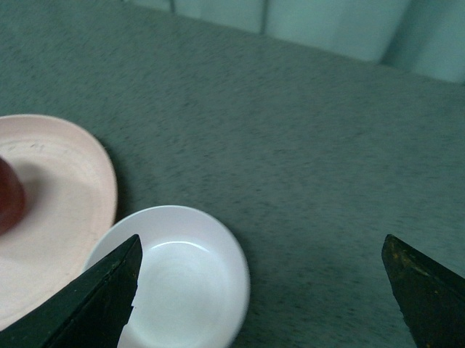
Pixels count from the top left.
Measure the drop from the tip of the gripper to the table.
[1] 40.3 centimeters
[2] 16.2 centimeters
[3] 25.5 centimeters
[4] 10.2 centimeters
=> 2
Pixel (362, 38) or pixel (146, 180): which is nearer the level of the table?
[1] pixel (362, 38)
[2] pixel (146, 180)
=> 2
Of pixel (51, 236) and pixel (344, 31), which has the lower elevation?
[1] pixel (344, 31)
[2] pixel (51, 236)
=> 2
